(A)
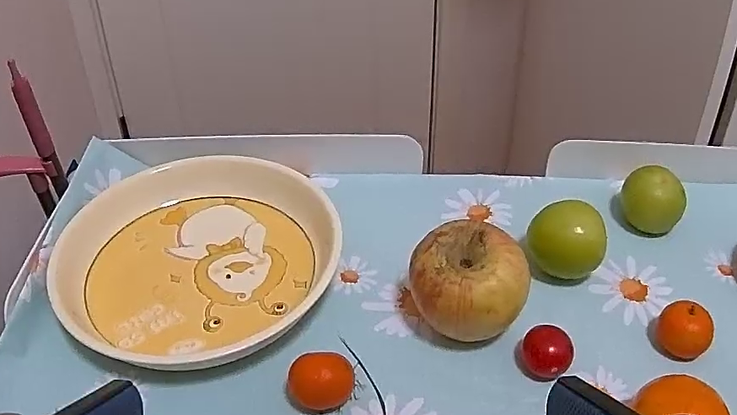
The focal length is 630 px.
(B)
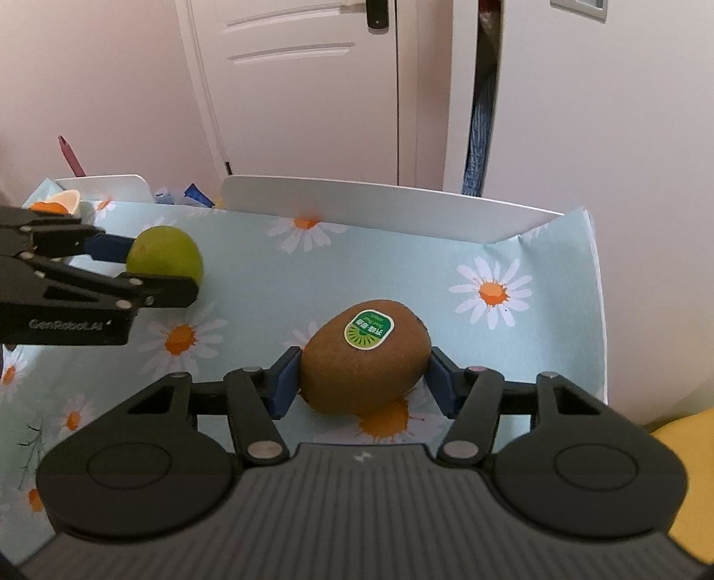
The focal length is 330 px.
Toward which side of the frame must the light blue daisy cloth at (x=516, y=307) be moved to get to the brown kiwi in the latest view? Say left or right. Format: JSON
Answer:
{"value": "left"}
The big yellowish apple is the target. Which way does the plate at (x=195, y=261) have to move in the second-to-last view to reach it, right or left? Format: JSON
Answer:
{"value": "right"}
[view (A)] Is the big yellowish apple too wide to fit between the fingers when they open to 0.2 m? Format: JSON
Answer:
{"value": false}
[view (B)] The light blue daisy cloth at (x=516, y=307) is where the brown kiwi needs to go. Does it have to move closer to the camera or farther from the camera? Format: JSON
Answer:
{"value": "farther"}
